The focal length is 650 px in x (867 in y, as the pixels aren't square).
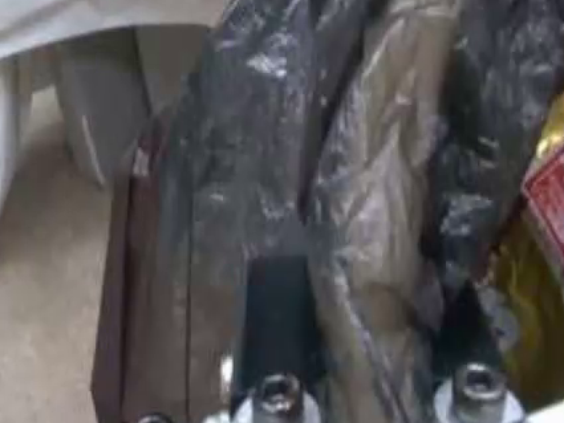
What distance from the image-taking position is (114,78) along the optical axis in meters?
0.758

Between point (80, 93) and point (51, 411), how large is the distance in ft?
0.907

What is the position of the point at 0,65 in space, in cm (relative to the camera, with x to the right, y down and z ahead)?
(-28.7, -11.2, 65.8)

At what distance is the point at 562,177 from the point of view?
20.4 centimetres

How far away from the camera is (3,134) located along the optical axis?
69.9 centimetres

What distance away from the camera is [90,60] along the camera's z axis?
732 mm

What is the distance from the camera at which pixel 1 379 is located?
639mm

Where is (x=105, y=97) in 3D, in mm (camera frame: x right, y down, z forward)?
(-207, -100, 758)

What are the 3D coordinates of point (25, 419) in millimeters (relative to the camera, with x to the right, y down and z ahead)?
(-243, 148, 610)

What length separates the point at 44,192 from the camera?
2.639ft

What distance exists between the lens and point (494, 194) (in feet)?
0.393

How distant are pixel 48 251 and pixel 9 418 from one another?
0.570 ft

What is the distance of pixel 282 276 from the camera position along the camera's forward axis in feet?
0.403

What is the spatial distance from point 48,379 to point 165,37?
31.3 centimetres

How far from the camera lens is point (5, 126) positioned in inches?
27.49
